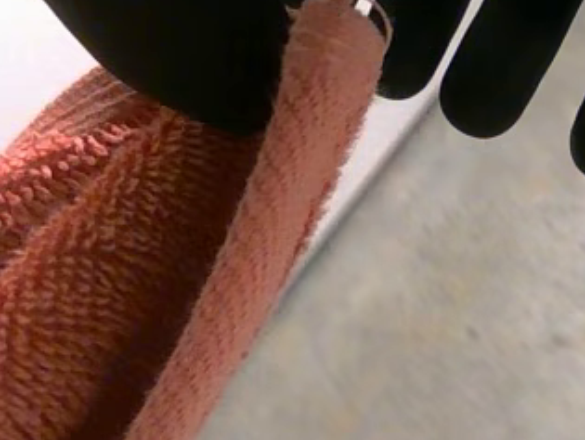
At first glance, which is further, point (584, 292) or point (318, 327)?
point (318, 327)

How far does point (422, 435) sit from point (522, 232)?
0.273 m

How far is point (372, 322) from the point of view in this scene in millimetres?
918

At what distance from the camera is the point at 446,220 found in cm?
96.1

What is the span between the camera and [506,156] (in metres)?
0.978

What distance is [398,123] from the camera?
1.108m

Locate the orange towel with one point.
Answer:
(84, 351)

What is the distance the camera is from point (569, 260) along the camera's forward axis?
0.817 m

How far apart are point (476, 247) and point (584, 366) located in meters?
0.223

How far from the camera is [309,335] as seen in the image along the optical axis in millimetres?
964

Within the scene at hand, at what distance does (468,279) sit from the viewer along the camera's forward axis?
2.884 ft

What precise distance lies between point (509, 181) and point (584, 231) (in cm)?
14.3

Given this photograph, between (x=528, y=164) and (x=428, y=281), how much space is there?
21.1 centimetres

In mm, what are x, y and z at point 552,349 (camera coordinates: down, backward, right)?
(138, -757, 274)

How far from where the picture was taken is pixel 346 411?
85.5 cm

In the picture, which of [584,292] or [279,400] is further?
[279,400]

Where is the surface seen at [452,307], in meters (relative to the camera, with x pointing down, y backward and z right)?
(0.103, -0.865, 0.190)
